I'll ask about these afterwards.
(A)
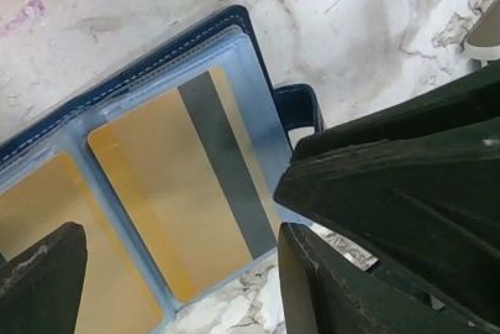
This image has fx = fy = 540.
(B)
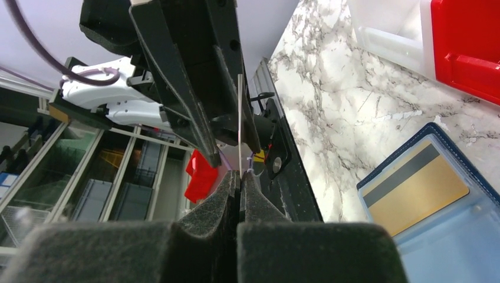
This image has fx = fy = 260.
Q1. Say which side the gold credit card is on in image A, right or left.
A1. Left

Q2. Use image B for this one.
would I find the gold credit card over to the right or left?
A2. Right

